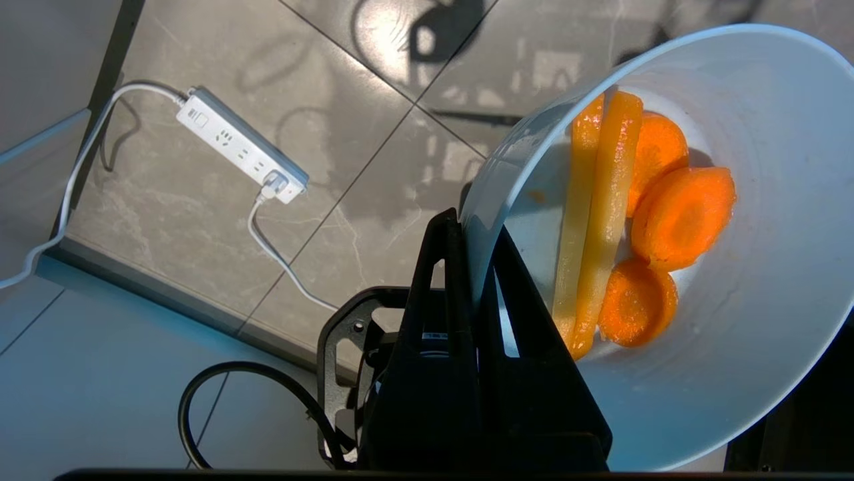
Query: how wide would u say the power strip is
(Unit: meters) Number only.
Result: 0.061
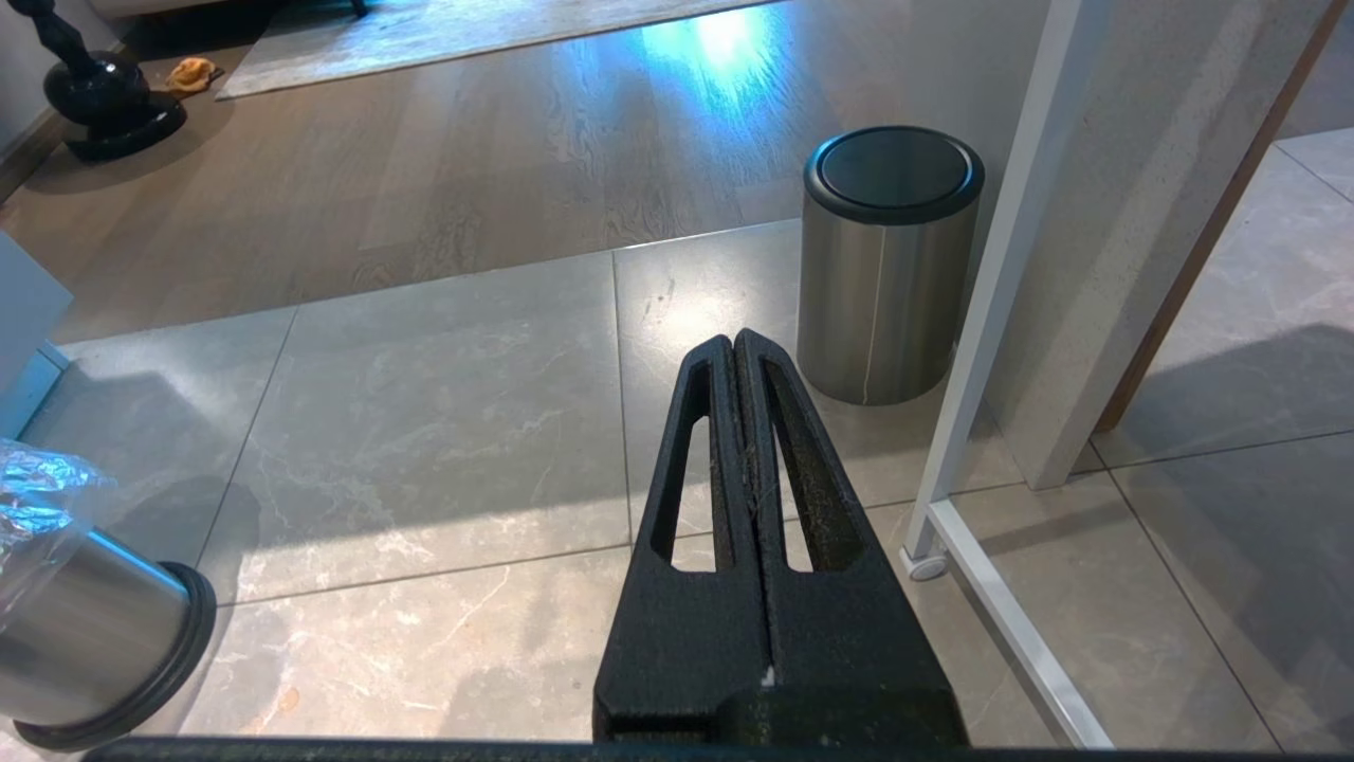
Query: how wide would u say the trash bin at column 891, row 176 is
(Unit: meters) Number only.
Result: 0.194
